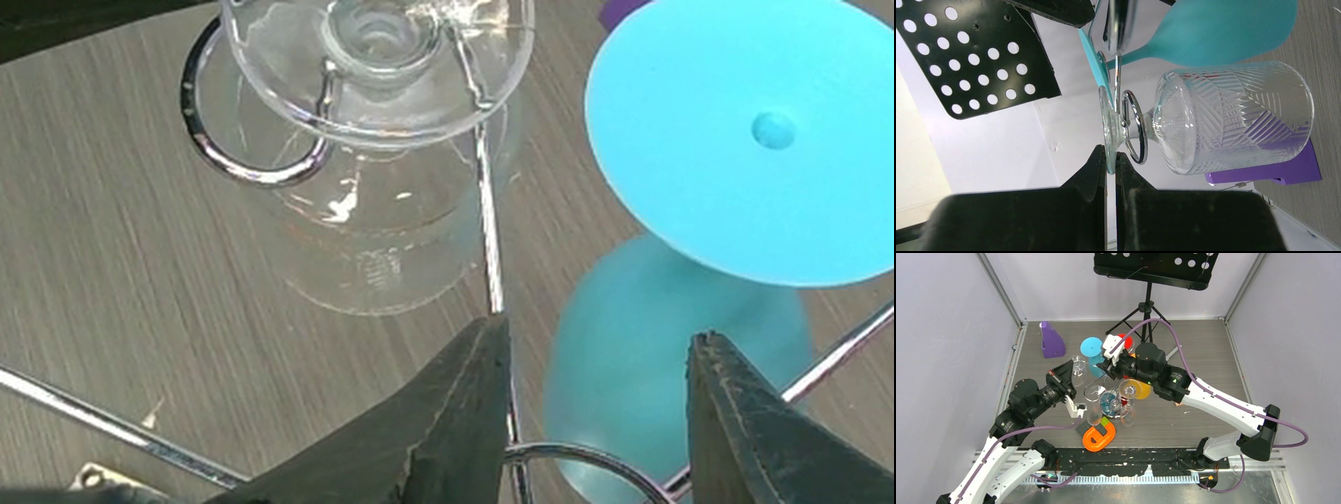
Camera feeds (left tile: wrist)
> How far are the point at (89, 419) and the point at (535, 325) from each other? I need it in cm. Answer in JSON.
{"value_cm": 22.8}
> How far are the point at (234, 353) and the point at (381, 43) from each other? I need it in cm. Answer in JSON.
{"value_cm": 35.9}
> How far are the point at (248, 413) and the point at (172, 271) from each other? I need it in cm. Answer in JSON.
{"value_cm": 9.1}
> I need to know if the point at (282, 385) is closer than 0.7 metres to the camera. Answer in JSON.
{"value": true}
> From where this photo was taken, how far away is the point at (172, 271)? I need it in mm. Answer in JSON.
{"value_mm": 523}
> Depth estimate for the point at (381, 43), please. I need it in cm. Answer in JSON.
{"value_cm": 17.0}
